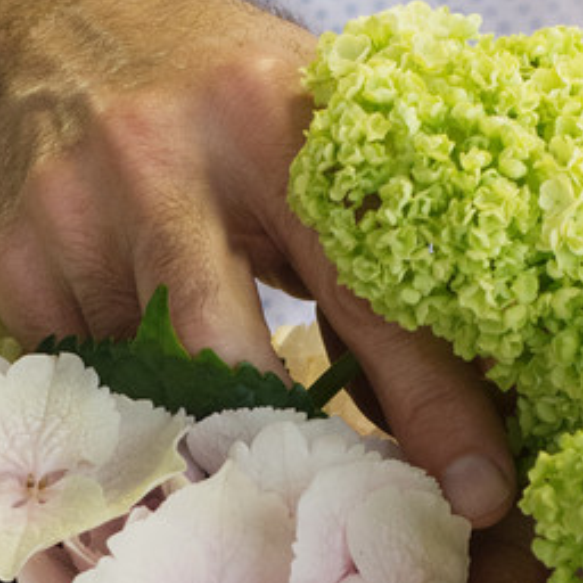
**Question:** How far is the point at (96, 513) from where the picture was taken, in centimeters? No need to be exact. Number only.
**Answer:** 62

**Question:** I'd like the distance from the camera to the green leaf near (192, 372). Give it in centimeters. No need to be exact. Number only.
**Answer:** 64

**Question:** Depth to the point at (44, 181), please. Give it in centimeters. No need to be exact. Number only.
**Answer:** 70

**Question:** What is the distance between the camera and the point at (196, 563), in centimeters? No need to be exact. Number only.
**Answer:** 62

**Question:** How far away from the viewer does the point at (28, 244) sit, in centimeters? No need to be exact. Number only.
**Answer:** 70

